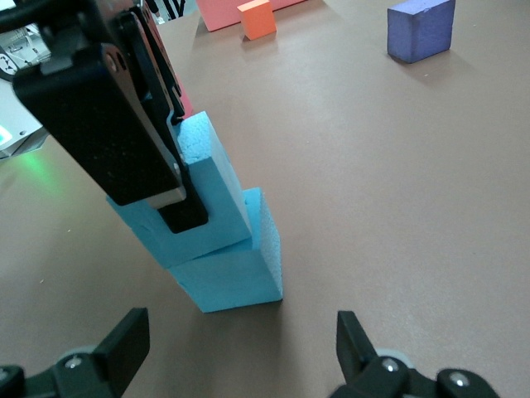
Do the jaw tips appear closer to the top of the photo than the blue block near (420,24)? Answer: No.
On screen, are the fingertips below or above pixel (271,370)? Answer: In the image, the fingertips are above pixel (271,370).
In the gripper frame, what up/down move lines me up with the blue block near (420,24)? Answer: Go 0.247 m up.
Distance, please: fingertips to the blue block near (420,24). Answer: About 0.406 m straight-line.
